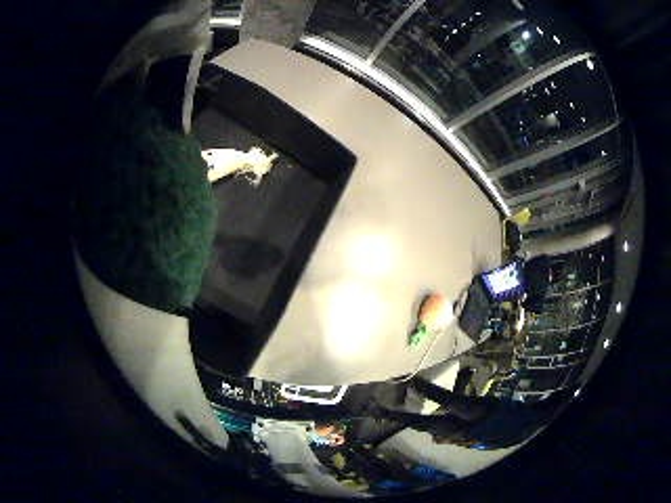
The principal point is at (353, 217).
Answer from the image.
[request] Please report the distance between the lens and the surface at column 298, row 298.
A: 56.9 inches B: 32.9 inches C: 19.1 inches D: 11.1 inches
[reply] D
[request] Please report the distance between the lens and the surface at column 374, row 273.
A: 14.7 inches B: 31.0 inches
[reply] A
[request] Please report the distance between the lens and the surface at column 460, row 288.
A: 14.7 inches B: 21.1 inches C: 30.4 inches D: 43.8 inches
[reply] B
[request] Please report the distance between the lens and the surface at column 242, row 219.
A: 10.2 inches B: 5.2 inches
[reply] A
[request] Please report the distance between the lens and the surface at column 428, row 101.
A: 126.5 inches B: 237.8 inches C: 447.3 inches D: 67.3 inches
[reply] D
